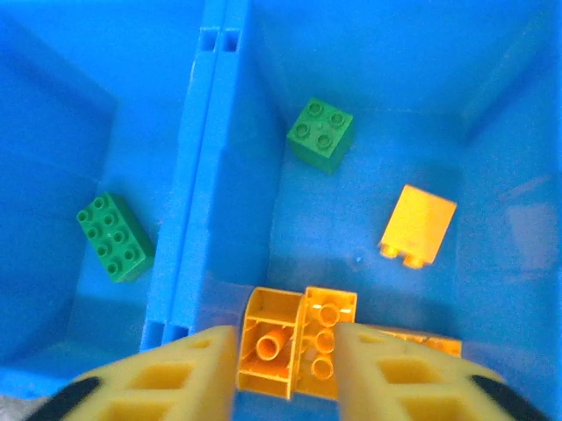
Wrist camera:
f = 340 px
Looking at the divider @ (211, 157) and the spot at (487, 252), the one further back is the spot at (487, 252).
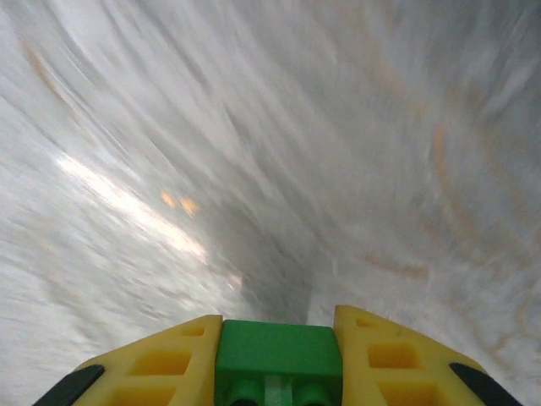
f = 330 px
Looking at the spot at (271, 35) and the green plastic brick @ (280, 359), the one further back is the spot at (271, 35).
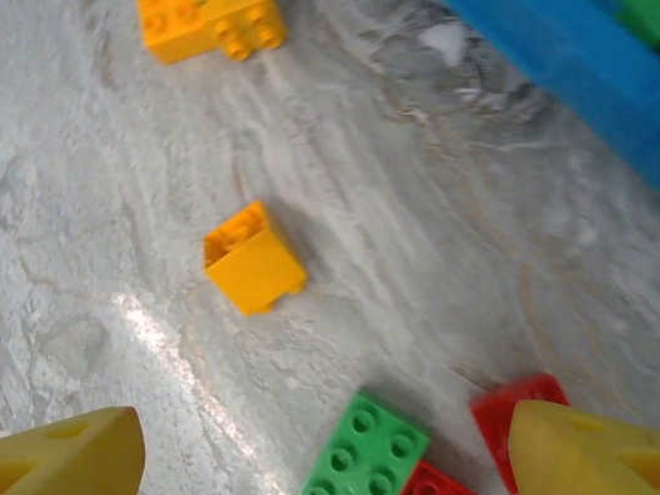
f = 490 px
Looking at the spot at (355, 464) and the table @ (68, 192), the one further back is the table @ (68, 192).
